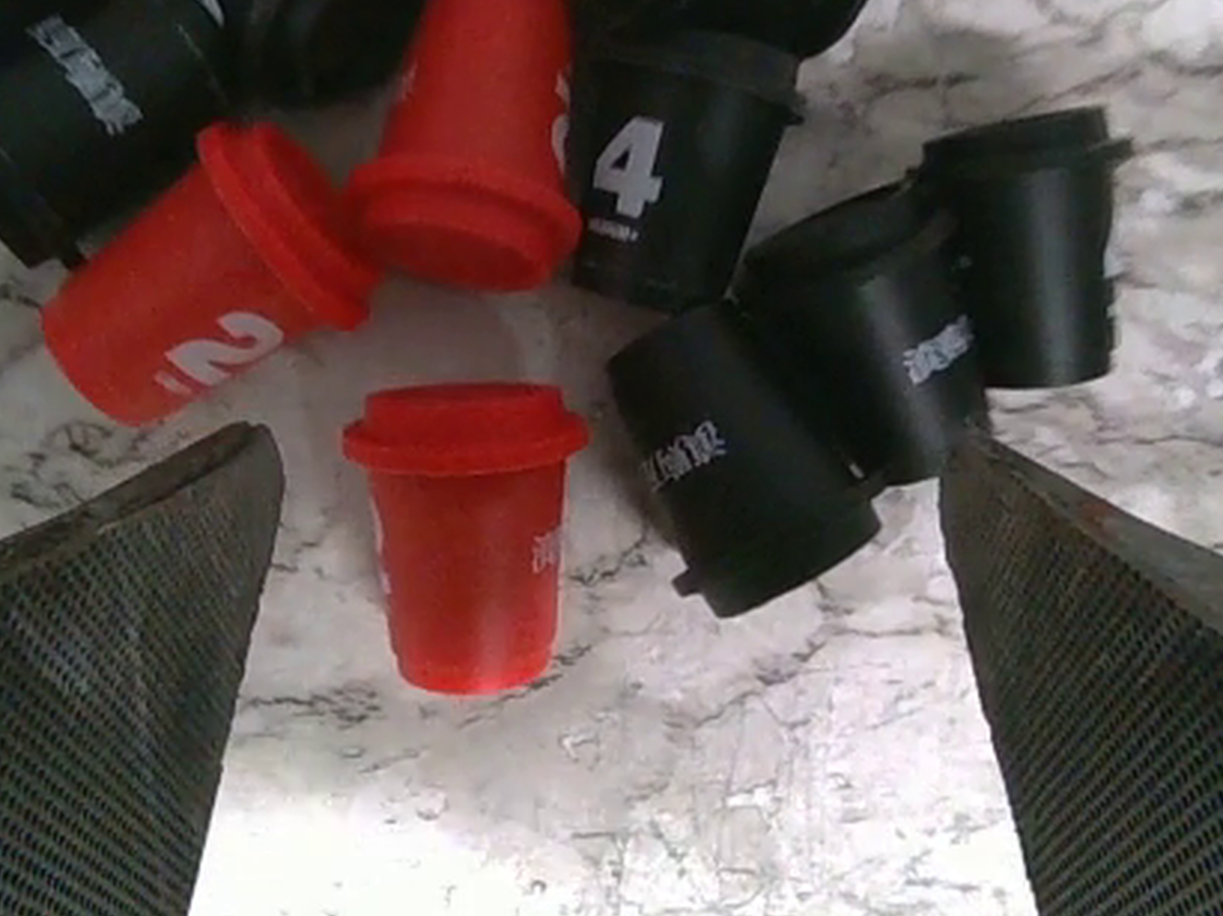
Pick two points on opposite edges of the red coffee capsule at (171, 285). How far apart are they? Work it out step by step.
Actual span ≈ 4.6 cm
Edges: (53, 349), (335, 199)
Span in the image = √((335 - 53)² + (349 - 199)²) = 319 px
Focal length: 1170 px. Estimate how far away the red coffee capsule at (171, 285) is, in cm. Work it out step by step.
Distance from the camera = focal length · actual span / span in the image = 1170 · 4.6 / 319 = 16.9 cm
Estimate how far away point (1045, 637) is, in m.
0.110
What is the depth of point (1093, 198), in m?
0.184
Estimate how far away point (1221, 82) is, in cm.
22.1
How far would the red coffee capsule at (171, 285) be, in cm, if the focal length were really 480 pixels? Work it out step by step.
Distance from the camera = focal length · actual span / span in the image = 480 · 4.6 / 319 = 6.9 cm
